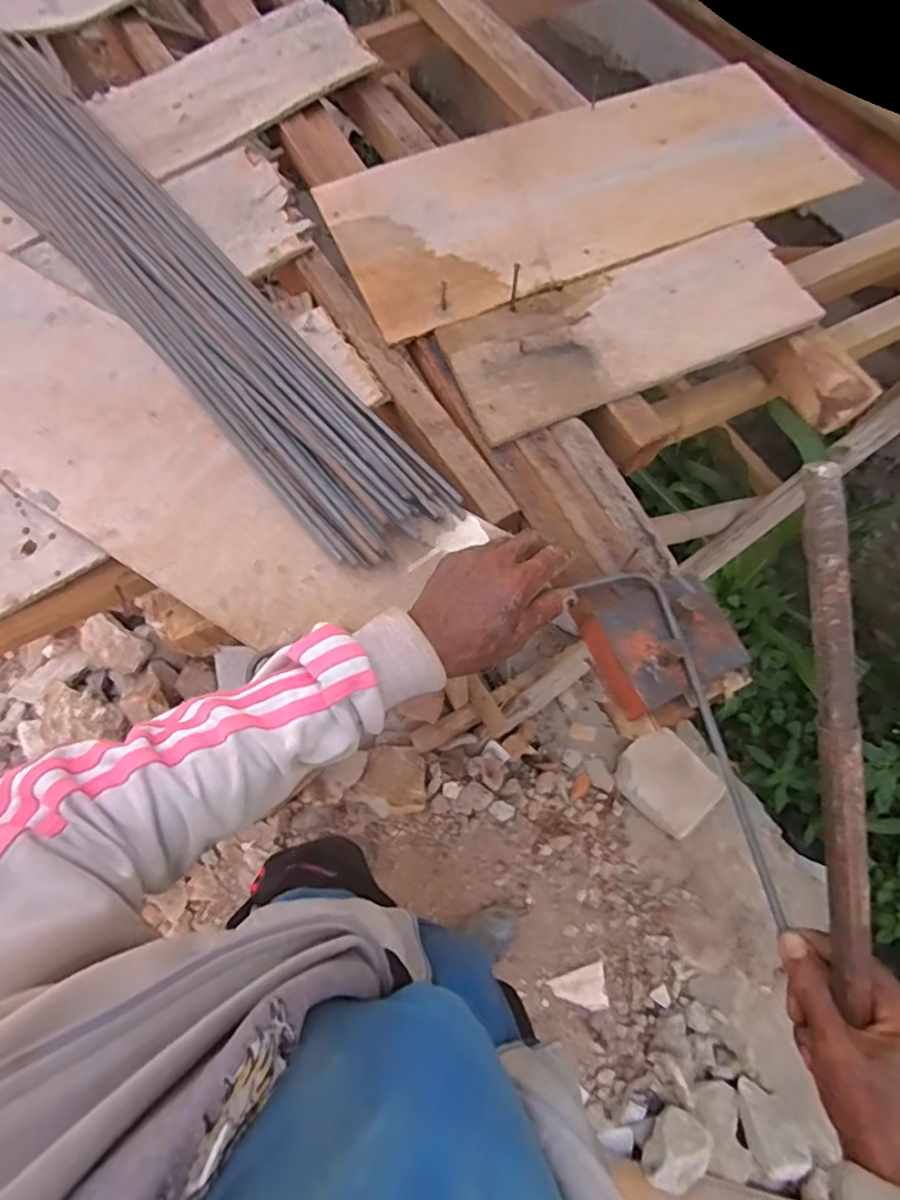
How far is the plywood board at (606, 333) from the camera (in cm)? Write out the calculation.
Endpoints: (461, 392), (787, 269)
Real size ≈ 34.8 cm
Apparent size = sqrt((787 - 461)^2 + (392 - 269)^2) = 348 px
Focal length ≈ 600 px
Distance from the camera = focal length * real size / apparent size = 600 * 34.8 / 348 = 60.0 cm
